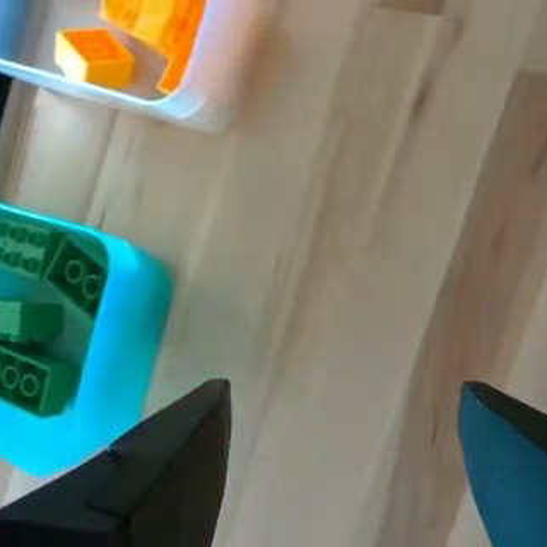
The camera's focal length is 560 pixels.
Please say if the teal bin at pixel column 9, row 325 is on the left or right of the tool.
left
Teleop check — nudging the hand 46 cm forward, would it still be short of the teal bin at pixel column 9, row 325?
no
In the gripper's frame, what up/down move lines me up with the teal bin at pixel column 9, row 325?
6.7 cm down
